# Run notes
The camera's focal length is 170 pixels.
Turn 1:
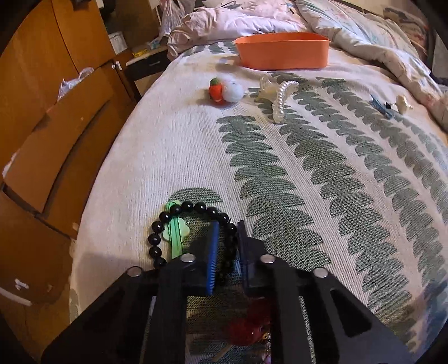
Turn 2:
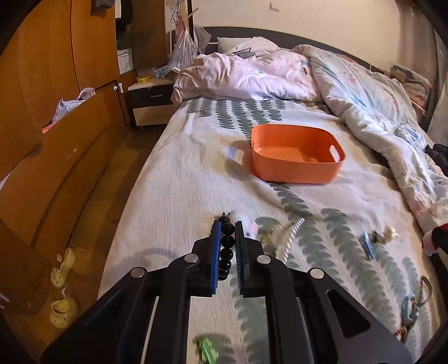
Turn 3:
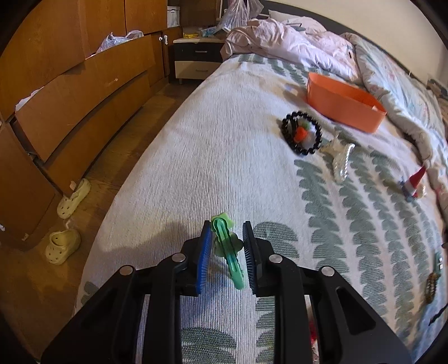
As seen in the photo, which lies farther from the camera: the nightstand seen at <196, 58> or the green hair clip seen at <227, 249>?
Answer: the nightstand
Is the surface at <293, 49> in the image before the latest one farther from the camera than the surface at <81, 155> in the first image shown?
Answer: yes
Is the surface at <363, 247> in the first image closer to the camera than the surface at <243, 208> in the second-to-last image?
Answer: yes
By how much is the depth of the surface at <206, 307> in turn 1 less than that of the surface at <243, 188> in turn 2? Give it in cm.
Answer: 23 centimeters
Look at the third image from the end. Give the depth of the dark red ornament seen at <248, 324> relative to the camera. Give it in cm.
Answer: about 7 centimeters
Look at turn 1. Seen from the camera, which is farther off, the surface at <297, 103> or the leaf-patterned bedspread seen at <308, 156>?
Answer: the surface at <297, 103>
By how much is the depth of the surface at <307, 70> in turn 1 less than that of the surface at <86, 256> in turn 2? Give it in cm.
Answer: 31 centimeters
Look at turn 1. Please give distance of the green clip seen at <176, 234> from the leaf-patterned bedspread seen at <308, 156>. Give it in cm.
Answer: about 13 centimeters
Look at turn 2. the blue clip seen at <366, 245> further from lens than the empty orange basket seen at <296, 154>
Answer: no
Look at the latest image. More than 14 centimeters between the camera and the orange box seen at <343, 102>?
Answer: yes
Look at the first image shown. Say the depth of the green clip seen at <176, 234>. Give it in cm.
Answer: about 12 centimeters
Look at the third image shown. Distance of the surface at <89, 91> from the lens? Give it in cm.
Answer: about 44 centimeters
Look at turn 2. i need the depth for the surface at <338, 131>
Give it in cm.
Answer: about 53 centimeters
